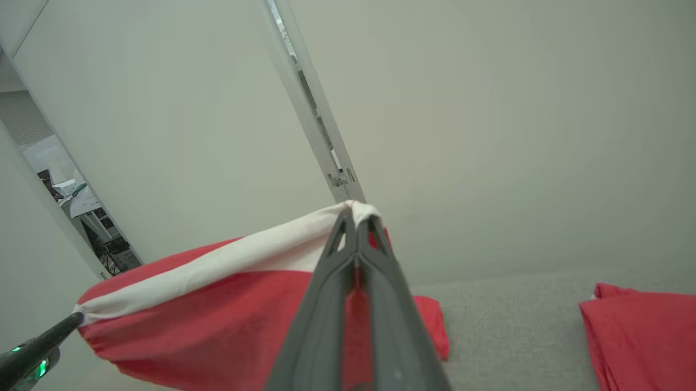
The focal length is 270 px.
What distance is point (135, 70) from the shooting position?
56.3cm

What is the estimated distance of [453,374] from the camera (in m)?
0.246

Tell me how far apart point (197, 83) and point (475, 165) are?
1.819 feet

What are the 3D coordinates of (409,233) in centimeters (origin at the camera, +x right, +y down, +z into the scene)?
(12.6, 8.0, 54.0)

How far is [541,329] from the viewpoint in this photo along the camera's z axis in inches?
10.01

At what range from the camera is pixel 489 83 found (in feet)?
1.312

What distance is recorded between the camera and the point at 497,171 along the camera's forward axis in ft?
1.458

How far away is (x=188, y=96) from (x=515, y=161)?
2.088 ft

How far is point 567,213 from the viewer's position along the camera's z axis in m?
0.440

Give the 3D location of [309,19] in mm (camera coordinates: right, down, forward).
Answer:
(-61, -285, 432)

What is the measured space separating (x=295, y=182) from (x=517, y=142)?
41.7 centimetres

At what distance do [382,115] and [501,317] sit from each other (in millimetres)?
342

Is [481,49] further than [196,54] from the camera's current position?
No

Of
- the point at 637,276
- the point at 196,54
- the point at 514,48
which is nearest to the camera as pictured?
the point at 637,276

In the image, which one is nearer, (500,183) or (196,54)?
(500,183)

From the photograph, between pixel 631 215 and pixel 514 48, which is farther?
pixel 631 215

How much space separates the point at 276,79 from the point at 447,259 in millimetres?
481

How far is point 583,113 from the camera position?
379 mm

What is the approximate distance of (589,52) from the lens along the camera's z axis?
0.348m

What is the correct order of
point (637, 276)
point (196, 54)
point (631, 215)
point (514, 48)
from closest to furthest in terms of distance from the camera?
point (637, 276), point (514, 48), point (631, 215), point (196, 54)

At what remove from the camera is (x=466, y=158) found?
17.82 inches

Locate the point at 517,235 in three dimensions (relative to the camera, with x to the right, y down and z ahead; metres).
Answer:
(0.306, 0.074, 0.475)

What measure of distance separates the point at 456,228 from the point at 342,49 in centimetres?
37.7
